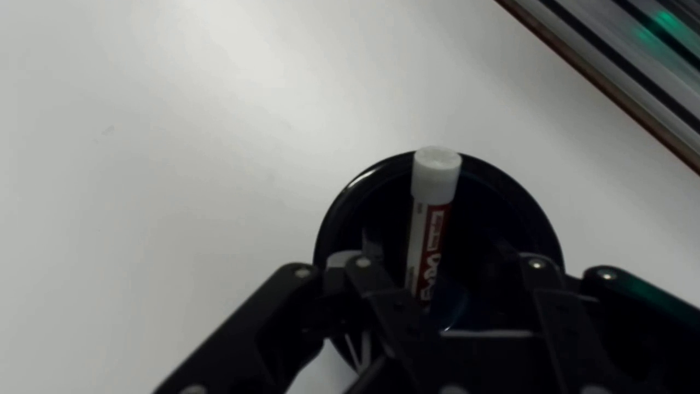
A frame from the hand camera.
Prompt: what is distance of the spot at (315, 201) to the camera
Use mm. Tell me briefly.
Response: The spot at (315, 201) sits about 256 millimetres away.

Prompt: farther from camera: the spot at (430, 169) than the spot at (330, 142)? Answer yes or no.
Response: No

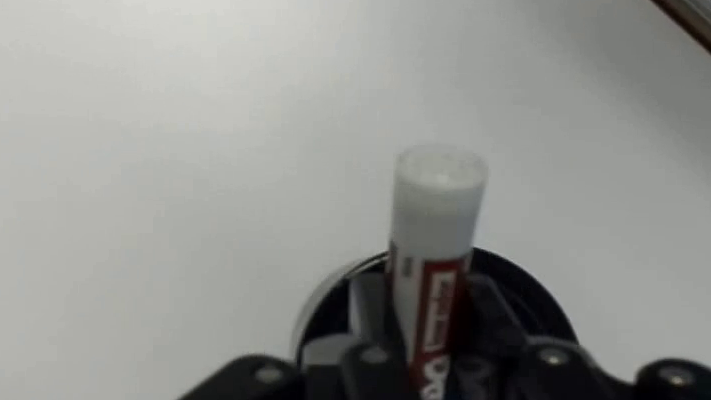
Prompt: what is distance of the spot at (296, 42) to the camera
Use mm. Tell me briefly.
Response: The spot at (296, 42) sits about 352 millimetres away.

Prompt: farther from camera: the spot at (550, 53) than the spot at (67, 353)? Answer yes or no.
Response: Yes

